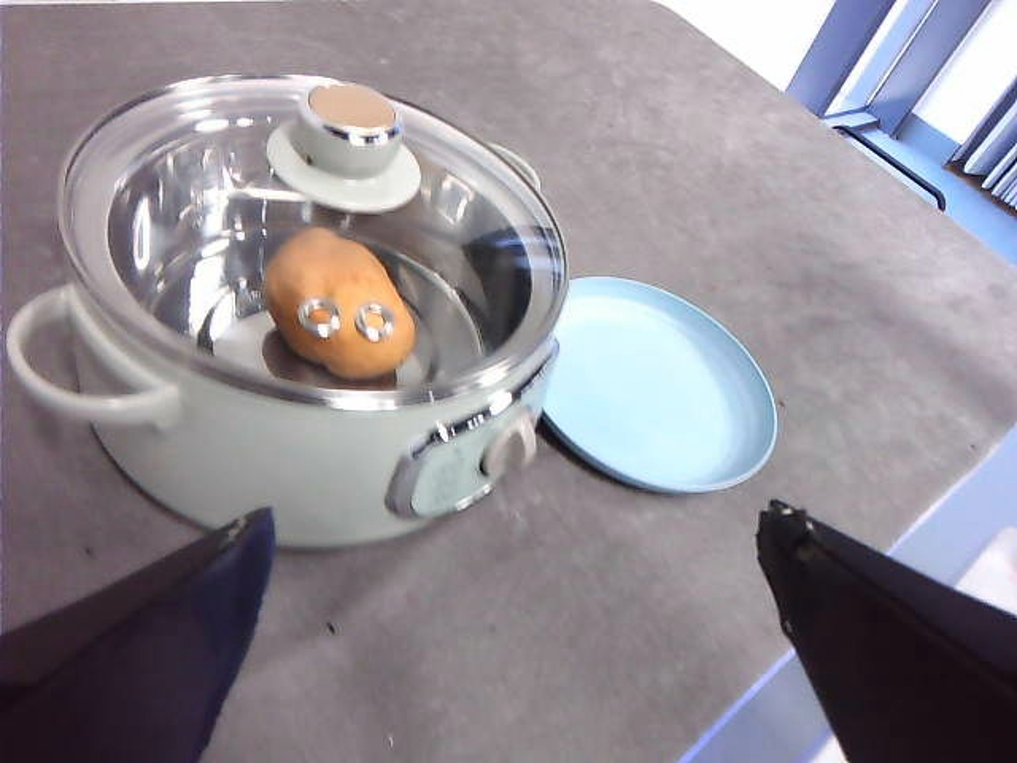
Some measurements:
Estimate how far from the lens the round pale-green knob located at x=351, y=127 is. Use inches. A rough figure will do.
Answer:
About 12 inches.
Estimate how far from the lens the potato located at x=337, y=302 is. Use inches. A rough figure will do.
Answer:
About 15 inches.
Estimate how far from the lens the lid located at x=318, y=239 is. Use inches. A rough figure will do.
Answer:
About 16 inches.
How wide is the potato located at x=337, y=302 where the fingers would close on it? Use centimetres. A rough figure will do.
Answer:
7 centimetres wide.
